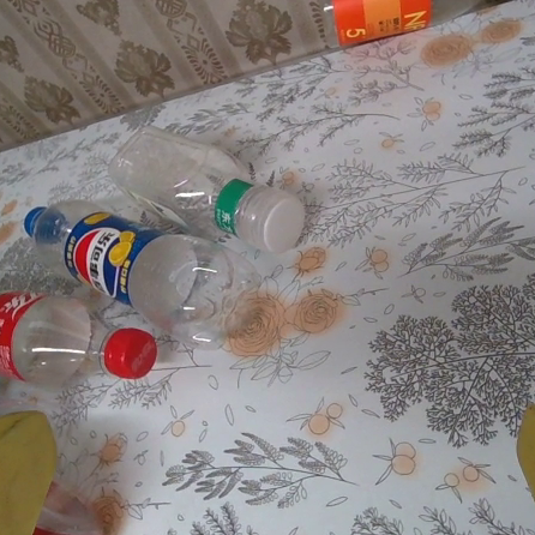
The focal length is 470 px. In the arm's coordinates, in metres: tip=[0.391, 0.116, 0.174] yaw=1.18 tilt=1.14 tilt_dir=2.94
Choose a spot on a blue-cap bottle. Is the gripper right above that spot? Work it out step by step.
Blue-cap bottle: at (151, 270)
Spot straight below the gripper: (420, 527)
Gap right in the image ≈ -0.122 m
Gap up in the image ≈ 0.136 m
Image right, in the arm's axes = (cos(yaw), sin(yaw)) = (cos(1.18), sin(1.18)) = (0.381, 0.925)
Image up, in the arm's axes = (-sin(yaw), cos(yaw)) = (-0.925, 0.381)
Move = gap right * image right + gap up * image up = -0.122 * (0.381, 0.925) + 0.136 * (-0.925, 0.381) = (-0.172, -0.061) m
Target = tip + move = (0.391, 0.116) + (-0.172, -0.061) = (0.219, 0.055) m
Length of the move = sqrt((-0.172)^2 + (-0.061)^2) = 0.182 m
Lined up (within 0.02 m)? 0.182 >= 0.02, so no
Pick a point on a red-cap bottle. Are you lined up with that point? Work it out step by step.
Red-cap bottle: at (37, 336)
Spot straight below the gripper: (420, 527)
Gap right in the image ≈ -0.209 m
Gap up in the image ≈ 0.113 m
Image right, in the arm's axes = (cos(yaw), sin(yaw)) = (cos(1.18), sin(1.18)) = (0.381, 0.925)
Image up, in the arm's axes = (-sin(yaw), cos(yaw)) = (-0.925, 0.381)
Move = gap right * image right + gap up * image up = -0.209 * (0.381, 0.925) + 0.113 * (-0.925, 0.381) = (-0.184, -0.150) m
Target = tip + move = (0.391, 0.116) + (-0.184, -0.150) = (0.207, -0.034) m
Length of the move = sqrt((-0.184)^2 + (-0.150)^2) = 0.237 m
Lined up (within 0.02 m)? 0.237 >= 0.02, so no
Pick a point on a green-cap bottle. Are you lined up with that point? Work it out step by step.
Green-cap bottle: at (199, 180)
Spot straight below the gripper: (420, 527)
Gap right in the image ≈ -0.097 m
Gap up in the image ≈ 0.204 m
Image right, in the arm's axes = (cos(yaw), sin(yaw)) = (cos(1.18), sin(1.18)) = (0.381, 0.925)
Image up, in the arm's axes = (-sin(yaw), cos(yaw)) = (-0.925, 0.381)
Move = gap right * image right + gap up * image up = -0.097 * (0.381, 0.925) + 0.204 * (-0.925, 0.381) = (-0.226, -0.012) m
Target = tip + move = (0.391, 0.116) + (-0.226, -0.012) = (0.165, 0.104) m
Length of the move = sqrt((-0.226)^2 + (-0.012)^2) = 0.226 m
Lined up (within 0.02 m)? 0.226 >= 0.02, so no
